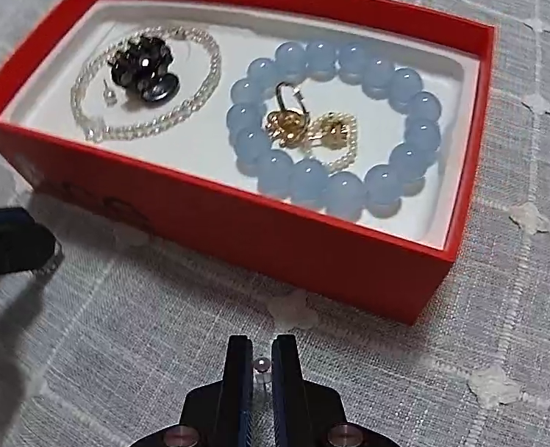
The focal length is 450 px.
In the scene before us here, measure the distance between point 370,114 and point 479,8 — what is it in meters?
0.153

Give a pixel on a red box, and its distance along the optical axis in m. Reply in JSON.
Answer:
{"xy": [218, 223], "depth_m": 0.134}

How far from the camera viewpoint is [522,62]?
204 millimetres

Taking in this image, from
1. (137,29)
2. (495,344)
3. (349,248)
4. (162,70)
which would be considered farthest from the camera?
(137,29)

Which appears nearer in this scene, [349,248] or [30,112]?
[349,248]

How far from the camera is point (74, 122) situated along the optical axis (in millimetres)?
163

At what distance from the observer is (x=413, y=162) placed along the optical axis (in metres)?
0.130

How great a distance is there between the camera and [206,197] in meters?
0.121

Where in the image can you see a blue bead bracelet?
[336, 112]

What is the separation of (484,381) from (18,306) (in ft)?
0.586

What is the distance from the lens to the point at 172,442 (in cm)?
7.6

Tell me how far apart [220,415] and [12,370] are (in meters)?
0.113

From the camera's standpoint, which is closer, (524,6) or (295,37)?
(295,37)

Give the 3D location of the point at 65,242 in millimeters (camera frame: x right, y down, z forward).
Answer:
(-88, 8, 177)

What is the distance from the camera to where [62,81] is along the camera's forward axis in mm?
175

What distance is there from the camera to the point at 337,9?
6.10 inches

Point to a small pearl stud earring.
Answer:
(262, 366)

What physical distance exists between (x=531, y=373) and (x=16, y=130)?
0.194 m

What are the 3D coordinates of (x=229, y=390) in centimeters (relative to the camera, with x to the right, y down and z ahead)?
(-1.0, 3.7, 9.5)

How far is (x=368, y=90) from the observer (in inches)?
5.75
